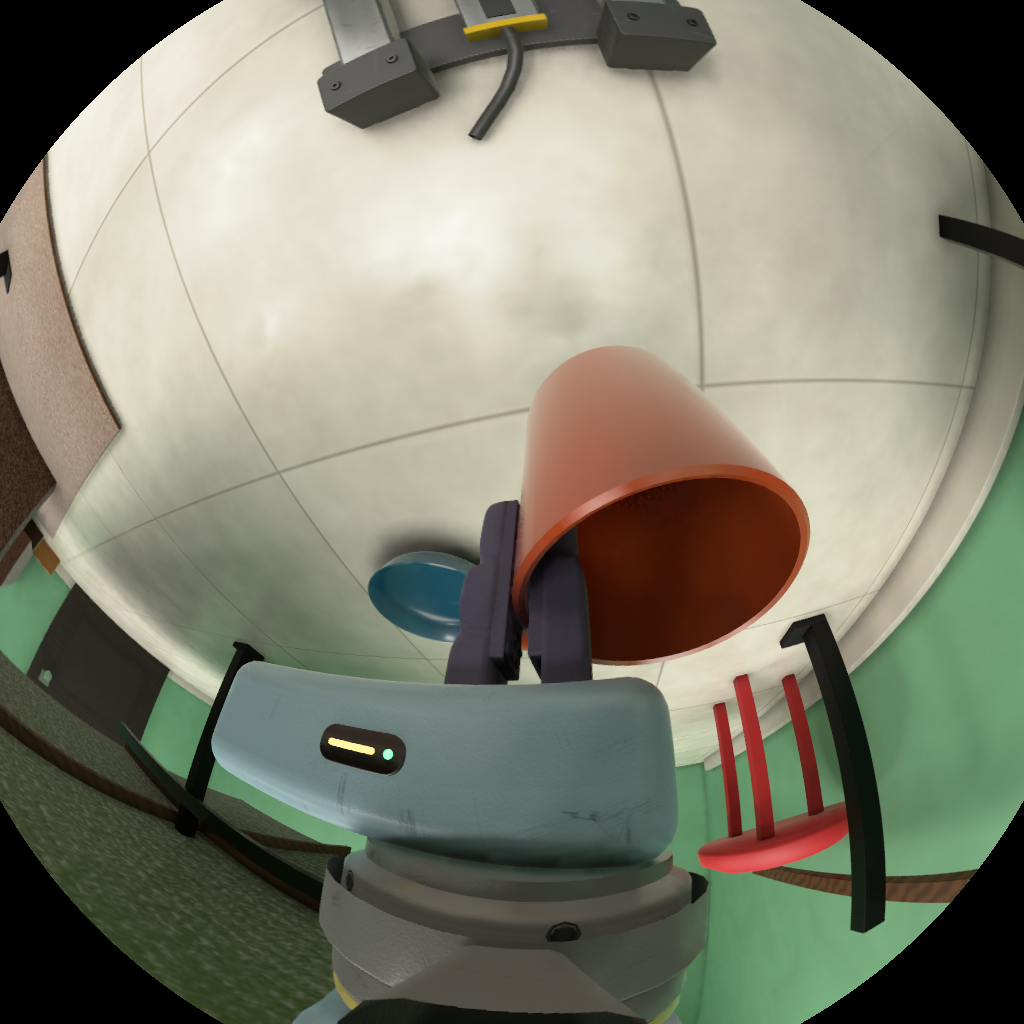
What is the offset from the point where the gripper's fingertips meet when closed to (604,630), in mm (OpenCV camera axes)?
(23, 39, -5)

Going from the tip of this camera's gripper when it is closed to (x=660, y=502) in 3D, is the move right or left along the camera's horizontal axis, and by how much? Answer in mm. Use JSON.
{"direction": "right", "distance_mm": 59}

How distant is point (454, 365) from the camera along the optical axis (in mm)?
296

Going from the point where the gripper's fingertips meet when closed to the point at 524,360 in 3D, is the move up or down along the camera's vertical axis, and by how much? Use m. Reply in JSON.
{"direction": "up", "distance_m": 0.133}

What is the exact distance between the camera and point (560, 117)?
0.470 feet

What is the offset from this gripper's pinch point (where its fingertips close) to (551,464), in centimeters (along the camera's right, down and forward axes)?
(0.1, -1.2, -3.6)

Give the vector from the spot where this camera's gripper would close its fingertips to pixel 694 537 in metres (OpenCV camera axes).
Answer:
(0.063, 0.009, 0.007)

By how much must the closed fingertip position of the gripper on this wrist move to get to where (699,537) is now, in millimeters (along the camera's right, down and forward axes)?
(64, 9, 5)

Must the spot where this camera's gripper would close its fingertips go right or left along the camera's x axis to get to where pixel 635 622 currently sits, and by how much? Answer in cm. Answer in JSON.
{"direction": "right", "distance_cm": 3.5}

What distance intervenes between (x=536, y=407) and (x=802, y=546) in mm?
97

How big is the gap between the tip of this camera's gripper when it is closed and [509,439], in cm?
23.7

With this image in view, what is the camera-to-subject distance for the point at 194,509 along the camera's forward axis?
46.1 centimetres

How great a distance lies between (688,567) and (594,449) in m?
0.078

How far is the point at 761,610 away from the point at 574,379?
0.094 m

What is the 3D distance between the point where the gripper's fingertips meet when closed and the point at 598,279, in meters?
0.229

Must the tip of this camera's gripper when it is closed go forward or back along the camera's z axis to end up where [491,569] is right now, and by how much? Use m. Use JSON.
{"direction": "back", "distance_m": 0.025}

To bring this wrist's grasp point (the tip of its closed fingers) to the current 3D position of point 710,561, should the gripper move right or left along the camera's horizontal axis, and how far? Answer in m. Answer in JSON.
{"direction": "right", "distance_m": 0.064}

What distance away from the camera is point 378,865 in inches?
1.22

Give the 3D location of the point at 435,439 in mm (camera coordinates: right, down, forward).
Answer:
(-78, -74, 350)

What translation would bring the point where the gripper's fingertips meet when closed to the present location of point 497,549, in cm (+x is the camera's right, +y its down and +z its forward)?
(-1.2, 1.0, -1.9)
